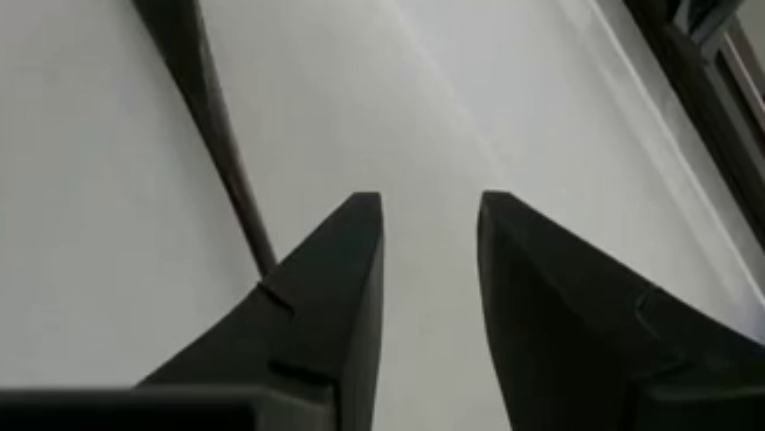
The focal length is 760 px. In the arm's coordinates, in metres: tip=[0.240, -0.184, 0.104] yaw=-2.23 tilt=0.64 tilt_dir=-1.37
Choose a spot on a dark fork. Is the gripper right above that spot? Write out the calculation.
Dark fork: pixel (188, 64)
Going straight down, the gripper lands at: (240, 216)
Gap right in the picture ~ -0.015 m
Gap up in the picture ~ 0.041 m
Picture right, in the arm's axes = (cos(yaw), sin(yaw)) = (cos(-2.23), sin(-2.23)) = (-0.612, -0.790)
Picture up, in the arm's axes = (-sin(yaw), cos(yaw)) = (0.790, -0.612)
Move = gap right * picture right + gap up * picture up = -0.015 * (-0.612, -0.790) + 0.041 * (0.790, -0.612) = (0.042, -0.013) m
New position = tip + move = (0.240, -0.184) + (0.042, -0.013) = (0.282, -0.197) m
Length of the move = sqrt(0.042**2 + (-0.013)**2) = 0.044 m
Lined up (within 0.02 m)? 0.044 >= 0.02, so no
